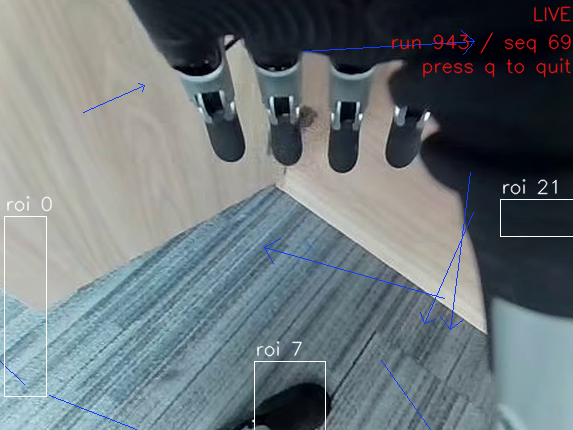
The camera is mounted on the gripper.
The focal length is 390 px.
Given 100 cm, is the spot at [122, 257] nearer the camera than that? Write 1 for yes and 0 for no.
1
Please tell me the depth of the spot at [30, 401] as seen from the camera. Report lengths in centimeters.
roughly 48 cm
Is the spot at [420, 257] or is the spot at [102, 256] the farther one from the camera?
the spot at [420, 257]
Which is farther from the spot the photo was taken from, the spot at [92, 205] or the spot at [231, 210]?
the spot at [231, 210]
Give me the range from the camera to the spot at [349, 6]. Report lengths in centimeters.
roughly 7 cm
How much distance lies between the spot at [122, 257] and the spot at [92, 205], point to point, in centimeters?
roughly 13 cm
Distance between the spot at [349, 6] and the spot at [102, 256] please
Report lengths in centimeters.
roughly 51 cm
